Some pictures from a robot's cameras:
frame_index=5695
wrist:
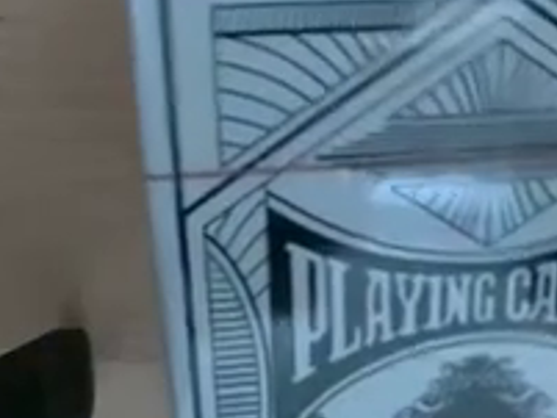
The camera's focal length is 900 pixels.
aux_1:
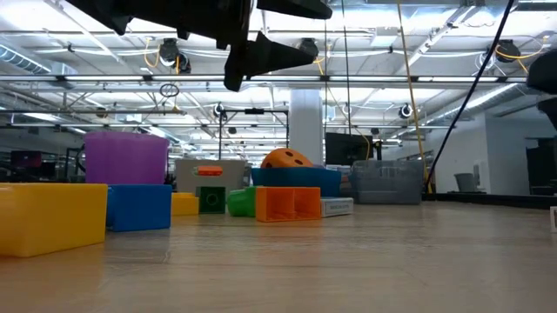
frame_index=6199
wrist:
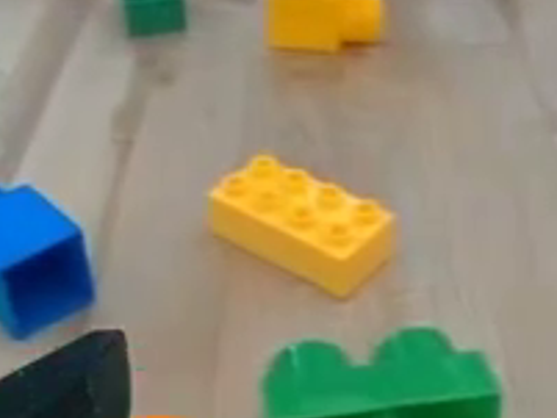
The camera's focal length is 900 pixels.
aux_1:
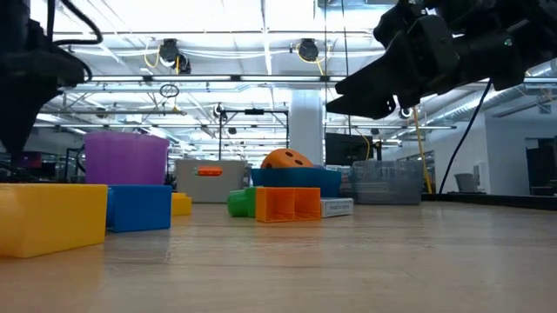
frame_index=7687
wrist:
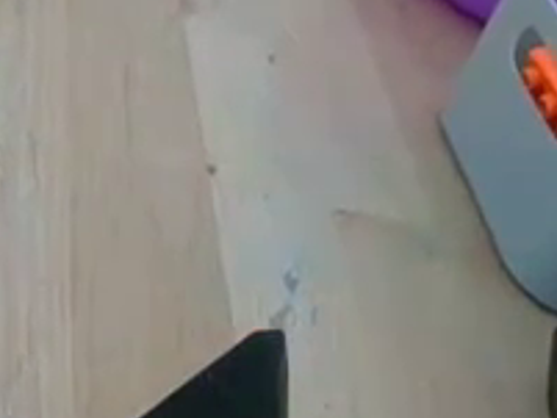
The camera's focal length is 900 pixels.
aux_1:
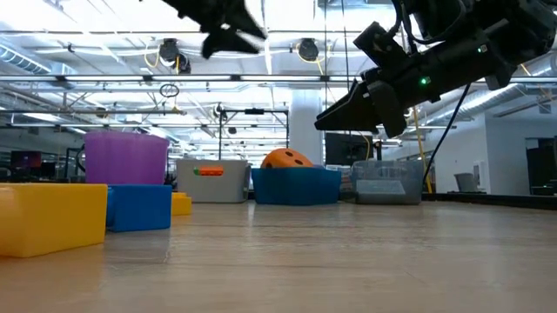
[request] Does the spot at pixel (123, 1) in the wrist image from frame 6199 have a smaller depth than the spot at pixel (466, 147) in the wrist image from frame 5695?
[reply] no
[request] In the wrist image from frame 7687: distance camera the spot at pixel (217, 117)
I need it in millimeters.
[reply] 332 mm
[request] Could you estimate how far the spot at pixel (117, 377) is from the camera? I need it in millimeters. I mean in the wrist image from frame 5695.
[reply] 112 mm
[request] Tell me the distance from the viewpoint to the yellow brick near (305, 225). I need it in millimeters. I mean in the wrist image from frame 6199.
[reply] 316 mm
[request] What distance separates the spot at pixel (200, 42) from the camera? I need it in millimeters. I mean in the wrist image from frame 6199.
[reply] 481 mm
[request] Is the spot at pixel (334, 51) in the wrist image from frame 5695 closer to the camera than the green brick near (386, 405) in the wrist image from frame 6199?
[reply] yes
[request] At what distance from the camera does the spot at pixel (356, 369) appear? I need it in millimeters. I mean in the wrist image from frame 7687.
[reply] 273 mm
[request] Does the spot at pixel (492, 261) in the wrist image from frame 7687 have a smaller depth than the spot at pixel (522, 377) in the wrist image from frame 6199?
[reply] no
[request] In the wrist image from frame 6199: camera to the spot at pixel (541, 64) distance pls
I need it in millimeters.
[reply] 450 mm
